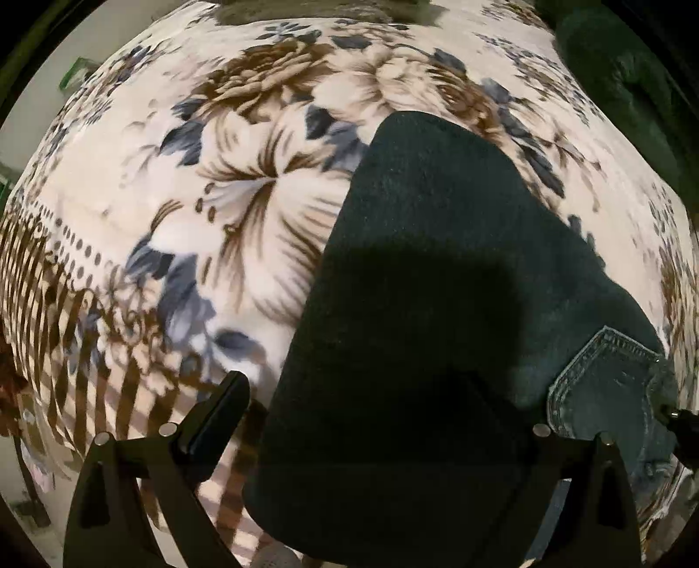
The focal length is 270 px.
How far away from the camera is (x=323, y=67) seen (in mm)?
172

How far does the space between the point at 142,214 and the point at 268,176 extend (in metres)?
0.098

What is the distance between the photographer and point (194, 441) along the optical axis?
0.062 metres

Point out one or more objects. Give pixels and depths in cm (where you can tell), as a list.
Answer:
- stitched back pocket [607,384]
- dark green cloth [620,87]
- floral blanket [244,205]: 14.3 cm

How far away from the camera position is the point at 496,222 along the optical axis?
13.4 cm

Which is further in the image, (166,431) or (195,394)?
(195,394)

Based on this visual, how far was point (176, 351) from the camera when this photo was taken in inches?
4.84

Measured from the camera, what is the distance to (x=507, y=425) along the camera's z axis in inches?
2.67

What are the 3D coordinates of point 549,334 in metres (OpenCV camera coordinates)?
(0.114, 0.022, 0.121)

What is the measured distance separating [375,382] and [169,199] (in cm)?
17.2

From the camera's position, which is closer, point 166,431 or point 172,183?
point 166,431

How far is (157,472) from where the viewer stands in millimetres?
44

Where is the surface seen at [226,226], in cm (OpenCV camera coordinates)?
(-7.3, -4.0, 14.0)

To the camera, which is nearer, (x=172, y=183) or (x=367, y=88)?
(x=172, y=183)

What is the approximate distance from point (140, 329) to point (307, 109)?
0.616 feet

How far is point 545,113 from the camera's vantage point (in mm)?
184

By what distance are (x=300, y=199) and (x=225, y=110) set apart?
0.119m

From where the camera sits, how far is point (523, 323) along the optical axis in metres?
0.122
